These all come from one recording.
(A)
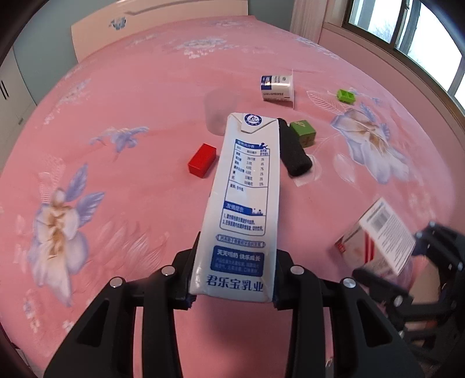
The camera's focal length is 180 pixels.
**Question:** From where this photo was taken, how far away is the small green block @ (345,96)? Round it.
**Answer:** 30 cm

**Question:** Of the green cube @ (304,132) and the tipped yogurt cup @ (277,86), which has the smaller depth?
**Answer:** The green cube

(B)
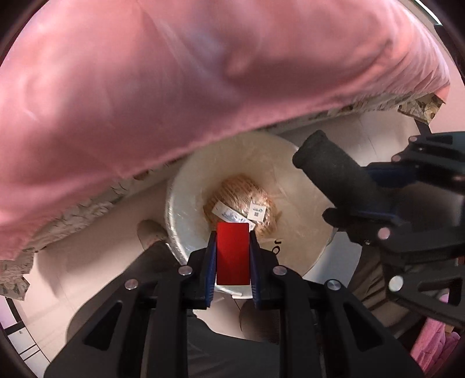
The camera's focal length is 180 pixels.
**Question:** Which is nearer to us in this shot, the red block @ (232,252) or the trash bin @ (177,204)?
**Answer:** The red block

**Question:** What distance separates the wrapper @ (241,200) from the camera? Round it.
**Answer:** 49 cm

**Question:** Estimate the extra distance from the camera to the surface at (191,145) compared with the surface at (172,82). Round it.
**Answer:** 6 cm

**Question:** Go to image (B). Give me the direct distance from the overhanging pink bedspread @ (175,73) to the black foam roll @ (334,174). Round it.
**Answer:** 10 cm

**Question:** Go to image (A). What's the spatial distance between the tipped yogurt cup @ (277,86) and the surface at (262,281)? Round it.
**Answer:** 31 cm

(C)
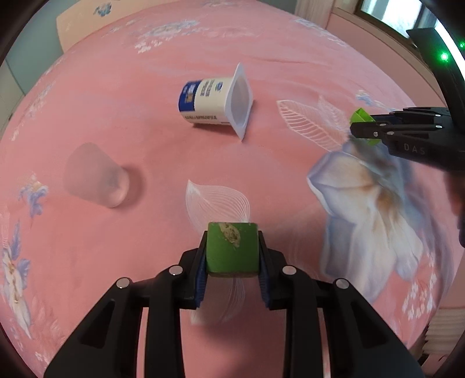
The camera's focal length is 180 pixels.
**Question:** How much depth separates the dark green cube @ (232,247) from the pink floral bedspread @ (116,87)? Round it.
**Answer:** 13 cm

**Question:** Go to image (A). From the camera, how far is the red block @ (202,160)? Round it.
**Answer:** 22 cm

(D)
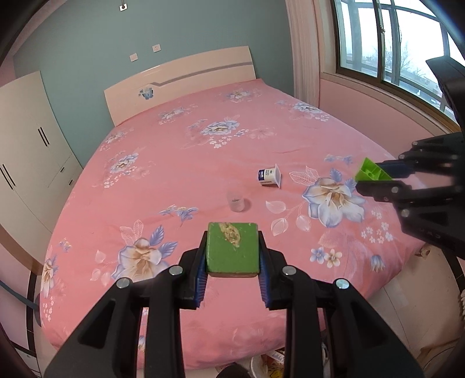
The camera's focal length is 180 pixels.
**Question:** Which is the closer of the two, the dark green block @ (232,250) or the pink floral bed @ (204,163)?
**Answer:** The dark green block

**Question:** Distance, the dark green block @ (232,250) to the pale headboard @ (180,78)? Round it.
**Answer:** 210 cm

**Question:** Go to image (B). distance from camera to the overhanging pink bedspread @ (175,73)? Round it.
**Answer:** 7 cm

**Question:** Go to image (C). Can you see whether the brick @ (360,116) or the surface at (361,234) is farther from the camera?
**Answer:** The brick @ (360,116)

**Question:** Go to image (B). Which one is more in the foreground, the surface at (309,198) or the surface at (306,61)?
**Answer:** The surface at (306,61)

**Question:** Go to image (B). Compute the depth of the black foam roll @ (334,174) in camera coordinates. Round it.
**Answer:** 9 cm

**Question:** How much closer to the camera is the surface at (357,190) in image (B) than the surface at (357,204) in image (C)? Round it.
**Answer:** 7 cm

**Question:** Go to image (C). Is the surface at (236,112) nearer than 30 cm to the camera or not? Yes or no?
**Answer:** Yes

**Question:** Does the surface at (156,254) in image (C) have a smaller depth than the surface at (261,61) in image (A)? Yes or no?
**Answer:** Yes

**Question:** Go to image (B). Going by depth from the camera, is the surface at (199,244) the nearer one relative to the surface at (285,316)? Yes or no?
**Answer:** No

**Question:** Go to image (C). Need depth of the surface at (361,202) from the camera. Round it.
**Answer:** 15 cm

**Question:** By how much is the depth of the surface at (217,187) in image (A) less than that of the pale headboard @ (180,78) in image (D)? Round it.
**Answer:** 154 cm

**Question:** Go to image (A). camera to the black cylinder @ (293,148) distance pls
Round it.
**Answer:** 21 cm

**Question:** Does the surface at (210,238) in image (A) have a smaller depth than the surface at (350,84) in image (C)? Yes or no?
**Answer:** Yes

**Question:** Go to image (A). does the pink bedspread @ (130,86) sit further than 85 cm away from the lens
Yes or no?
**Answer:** No

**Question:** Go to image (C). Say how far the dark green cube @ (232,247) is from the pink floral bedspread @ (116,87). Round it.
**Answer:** 33 cm

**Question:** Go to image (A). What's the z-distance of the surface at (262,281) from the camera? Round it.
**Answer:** 7 cm

